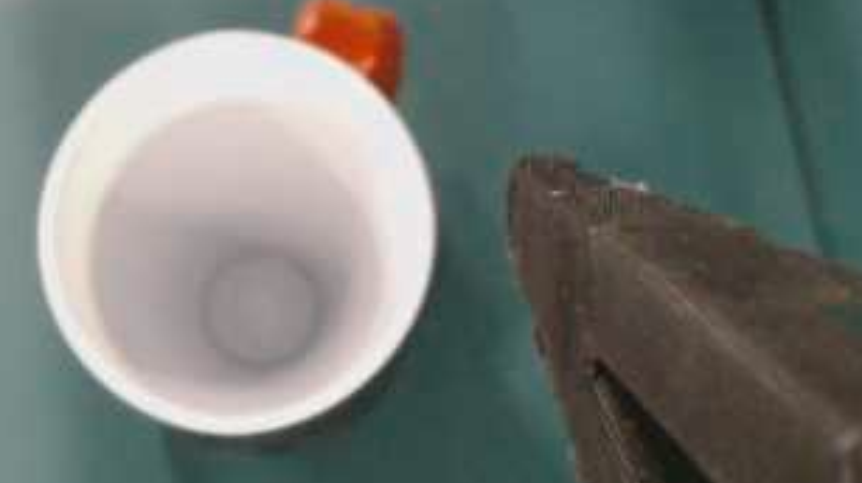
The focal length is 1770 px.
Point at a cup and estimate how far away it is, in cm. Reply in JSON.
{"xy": [242, 234], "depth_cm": 41.3}
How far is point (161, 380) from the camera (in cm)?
36.3
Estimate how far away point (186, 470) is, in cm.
42.3
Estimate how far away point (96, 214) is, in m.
0.371
